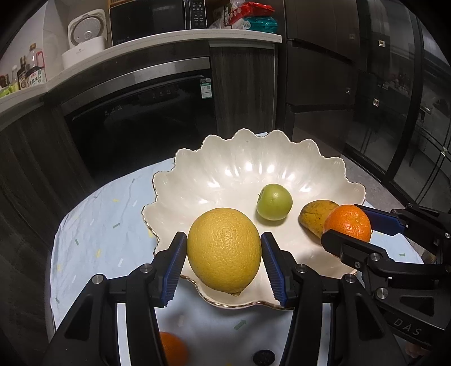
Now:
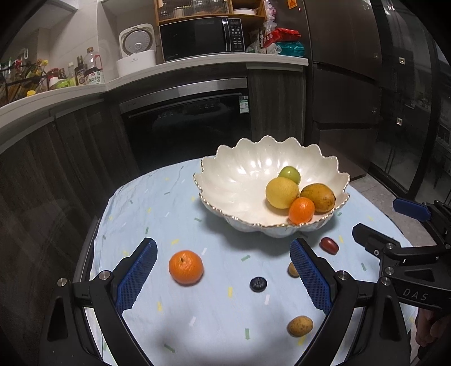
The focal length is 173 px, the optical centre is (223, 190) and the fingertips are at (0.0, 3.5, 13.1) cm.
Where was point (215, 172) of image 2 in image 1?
[176, 191]
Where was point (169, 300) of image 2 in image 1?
out of view
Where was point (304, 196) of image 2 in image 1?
[310, 221]
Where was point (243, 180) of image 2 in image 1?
[217, 198]
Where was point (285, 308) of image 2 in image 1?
out of view
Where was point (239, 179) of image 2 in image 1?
[212, 197]
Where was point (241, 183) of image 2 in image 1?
[215, 203]
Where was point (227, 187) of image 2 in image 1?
[196, 212]
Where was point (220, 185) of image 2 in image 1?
[185, 212]
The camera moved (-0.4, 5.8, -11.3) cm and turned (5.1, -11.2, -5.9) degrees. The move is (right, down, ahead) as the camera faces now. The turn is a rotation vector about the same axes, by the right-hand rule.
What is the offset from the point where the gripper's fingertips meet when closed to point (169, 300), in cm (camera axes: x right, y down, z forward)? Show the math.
In image 1: out of view, so can't triangulate
Estimated depth ≈ 18.9 cm
Right of the camera ≈ -7.2 cm
Down from the camera ≈ 14.5 cm
Offset = (right, down, depth) - fingertips = (-7.2, 14.5, 18.9) - (0.0, 3.5, 13.1) = (-7.2, 11.0, 5.8) cm
Would closing now pinch that exact spot? no
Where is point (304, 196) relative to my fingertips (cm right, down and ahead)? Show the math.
In image 1: (310, 221)
Lens distortion: large, but it mostly cancels out here
With the camera's turn undone = (310, 221) rotated by (-5.1, 11.2, 5.9) degrees = (355, 255)
Shift in y = 255 - 196 = 59 px
Pixels from centre = 255 - 190 = 65 px
Depth = (focal length * move down - pixels from centre * move ahead) / shift = (173 * 5.8 - 65 * (-11.3)) / 59 = (1003.4 - (-734.5)) / 59 = 1737.9 / 59 = 29.5 cm
Right of the camera ≈ 15.0 cm
Down from the camera ≈ 0.9 cm
Offset = (right, down, depth) - fingertips = (15.0, 0.9, 29.5) - (0.0, 3.5, 13.1) = (15.0, -2.6, 16.4) cm
Would closing now pinch that exact spot? no
